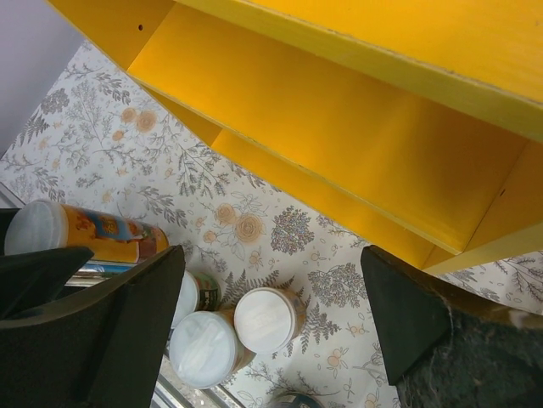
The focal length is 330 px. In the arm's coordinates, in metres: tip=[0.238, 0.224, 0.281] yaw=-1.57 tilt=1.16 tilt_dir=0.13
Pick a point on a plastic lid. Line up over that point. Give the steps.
Plastic lid: at (202, 343)
Where the gripper would land: (338, 280)
Offset right in the picture ≈ -0.132 m
Offset up in the picture ≈ -0.068 m
Picture right, in the arm's axes = (cos(yaw), sin(yaw)) = (cos(-1.57), sin(-1.57)) = (0.001, -1.000)
Picture up, in the arm's axes = (-sin(yaw), cos(yaw)) = (1.000, 0.001)
Move = offset right * picture right + offset up * picture up = -0.132 * (0.001, -1.000) + (-0.068) * (1.000, 0.001) = (-0.068, 0.132) m
Target = tip + move = (0.238, 0.224) + (-0.068, 0.132) = (0.170, 0.356) m
Distance to move = sqrt((-0.068)^2 + 0.132^2) = 0.148 m
Lined up before moving (within 0.02 m)? 0.148 >= 0.02, so no
